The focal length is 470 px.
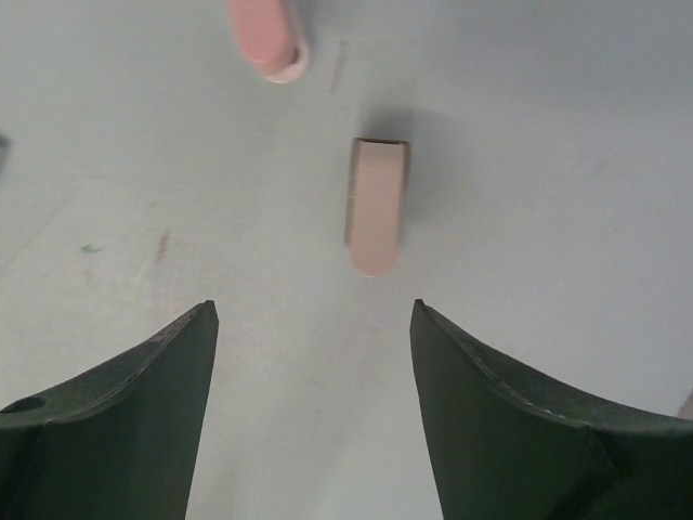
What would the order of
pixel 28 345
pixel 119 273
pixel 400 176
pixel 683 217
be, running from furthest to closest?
pixel 28 345 → pixel 119 273 → pixel 683 217 → pixel 400 176

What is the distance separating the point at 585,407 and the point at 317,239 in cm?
19.9

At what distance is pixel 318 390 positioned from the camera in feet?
0.96

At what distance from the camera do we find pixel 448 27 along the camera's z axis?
8.80 inches

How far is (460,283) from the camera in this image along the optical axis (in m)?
0.27

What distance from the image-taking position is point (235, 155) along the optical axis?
249mm

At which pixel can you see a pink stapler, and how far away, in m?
(264,33), 0.188 m

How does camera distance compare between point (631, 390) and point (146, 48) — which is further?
point (631, 390)

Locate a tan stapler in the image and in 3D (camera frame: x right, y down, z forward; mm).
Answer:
(377,204), at (14, -26, 215)

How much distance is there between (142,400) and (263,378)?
21.8 centimetres

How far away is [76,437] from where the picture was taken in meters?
0.06

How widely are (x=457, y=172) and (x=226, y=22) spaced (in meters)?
0.14

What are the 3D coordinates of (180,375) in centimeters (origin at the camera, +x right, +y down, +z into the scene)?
(-3.8, 2.6, 10.5)

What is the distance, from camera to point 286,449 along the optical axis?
12.25 inches

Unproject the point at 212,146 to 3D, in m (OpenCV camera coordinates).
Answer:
(-0.072, -0.061, 0.248)

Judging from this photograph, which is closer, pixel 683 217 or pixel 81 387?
pixel 81 387

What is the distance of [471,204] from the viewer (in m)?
0.25

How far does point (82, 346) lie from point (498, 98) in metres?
0.29

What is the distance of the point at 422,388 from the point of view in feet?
0.44
